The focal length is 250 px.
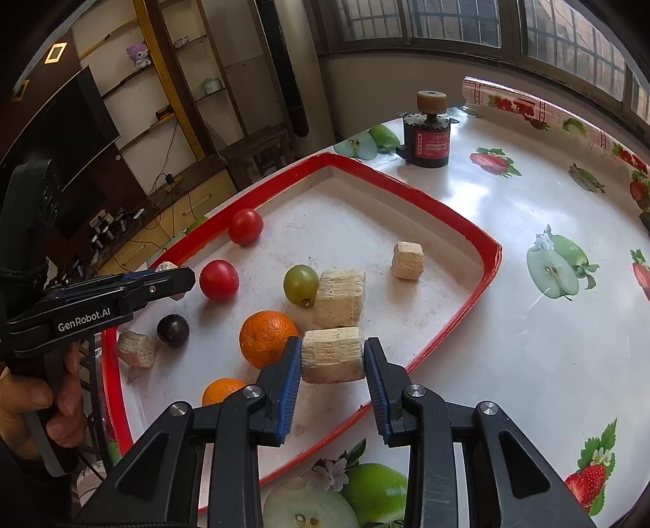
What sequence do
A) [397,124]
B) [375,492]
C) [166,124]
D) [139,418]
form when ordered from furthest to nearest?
1. [166,124]
2. [397,124]
3. [139,418]
4. [375,492]

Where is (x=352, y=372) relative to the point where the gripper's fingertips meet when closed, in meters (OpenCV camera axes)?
(0.009, 0.008, -0.015)

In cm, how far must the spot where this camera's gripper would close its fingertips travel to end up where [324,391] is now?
3.0

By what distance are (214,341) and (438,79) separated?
1538 mm

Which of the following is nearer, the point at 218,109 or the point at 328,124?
the point at 218,109

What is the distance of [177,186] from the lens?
1.42m

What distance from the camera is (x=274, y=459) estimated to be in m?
0.11

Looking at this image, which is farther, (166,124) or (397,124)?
(166,124)

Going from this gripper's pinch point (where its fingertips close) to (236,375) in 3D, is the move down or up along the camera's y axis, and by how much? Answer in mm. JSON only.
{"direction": "down", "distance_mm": 27}

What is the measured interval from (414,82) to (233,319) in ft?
5.21

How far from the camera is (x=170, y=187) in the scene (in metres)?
1.45

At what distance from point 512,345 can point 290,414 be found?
14.4 centimetres

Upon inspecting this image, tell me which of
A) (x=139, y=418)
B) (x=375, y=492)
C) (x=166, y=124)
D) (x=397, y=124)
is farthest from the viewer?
(x=166, y=124)

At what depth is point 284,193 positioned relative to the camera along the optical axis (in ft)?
0.80

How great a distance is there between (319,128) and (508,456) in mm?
2030

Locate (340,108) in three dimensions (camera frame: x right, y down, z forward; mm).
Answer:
(69, -1367, 1661)

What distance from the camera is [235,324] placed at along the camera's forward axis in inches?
6.83

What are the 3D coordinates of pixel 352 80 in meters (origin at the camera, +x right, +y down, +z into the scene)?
(0.151, -1.416, 1.359)

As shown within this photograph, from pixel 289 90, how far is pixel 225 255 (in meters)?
1.73

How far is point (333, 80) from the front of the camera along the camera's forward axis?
1464 mm

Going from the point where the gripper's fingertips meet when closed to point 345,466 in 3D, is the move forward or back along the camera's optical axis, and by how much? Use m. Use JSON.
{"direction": "back", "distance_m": 0.018}

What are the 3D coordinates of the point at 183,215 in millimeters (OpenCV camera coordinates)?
(-976, -420, 1401)

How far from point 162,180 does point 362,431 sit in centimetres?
212.3

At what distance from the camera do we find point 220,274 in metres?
0.17

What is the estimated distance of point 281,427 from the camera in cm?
6.9

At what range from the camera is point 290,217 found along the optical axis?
0.23 m
